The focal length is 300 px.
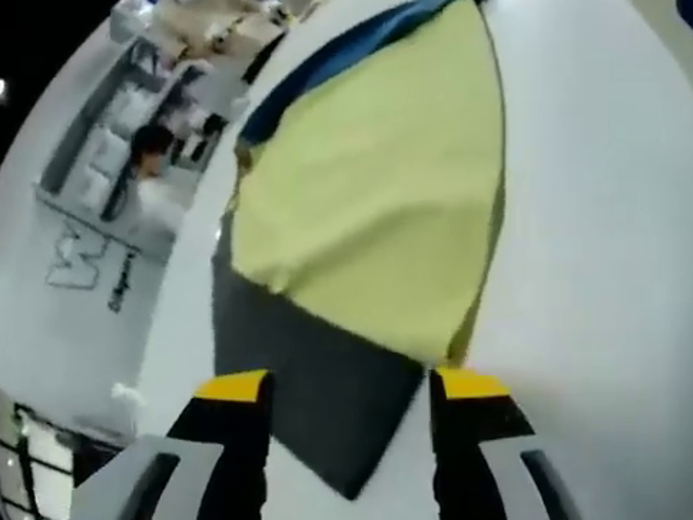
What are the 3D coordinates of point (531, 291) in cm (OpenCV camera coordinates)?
(7.6, 1.4, 10.9)

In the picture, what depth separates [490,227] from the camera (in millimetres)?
131

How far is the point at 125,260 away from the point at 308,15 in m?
2.336

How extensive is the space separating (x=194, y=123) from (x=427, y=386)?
2.794 m

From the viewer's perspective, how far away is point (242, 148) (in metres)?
0.460

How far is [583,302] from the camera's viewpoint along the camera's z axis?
3.55 inches

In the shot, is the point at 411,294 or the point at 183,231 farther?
the point at 183,231

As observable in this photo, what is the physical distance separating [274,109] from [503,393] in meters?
0.464

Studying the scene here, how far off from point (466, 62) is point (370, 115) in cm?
9.9

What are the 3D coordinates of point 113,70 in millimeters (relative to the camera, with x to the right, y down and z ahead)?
(-1912, -1490, 1567)

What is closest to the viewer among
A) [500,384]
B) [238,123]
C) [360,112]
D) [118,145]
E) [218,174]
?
[500,384]

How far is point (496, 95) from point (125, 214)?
9.268 feet

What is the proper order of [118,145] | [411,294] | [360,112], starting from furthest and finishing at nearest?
[118,145] → [360,112] → [411,294]

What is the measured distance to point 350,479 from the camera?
137 mm

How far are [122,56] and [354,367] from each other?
2.837 meters

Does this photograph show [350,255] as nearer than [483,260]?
No

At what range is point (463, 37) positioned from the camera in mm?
189

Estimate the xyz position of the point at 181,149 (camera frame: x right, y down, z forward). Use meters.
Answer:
(-1.563, -1.012, 2.433)

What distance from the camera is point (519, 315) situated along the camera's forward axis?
0.362ft

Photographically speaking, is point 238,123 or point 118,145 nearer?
point 238,123

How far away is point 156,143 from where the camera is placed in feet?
3.862

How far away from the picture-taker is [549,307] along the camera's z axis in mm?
101

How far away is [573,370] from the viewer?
0.278 ft
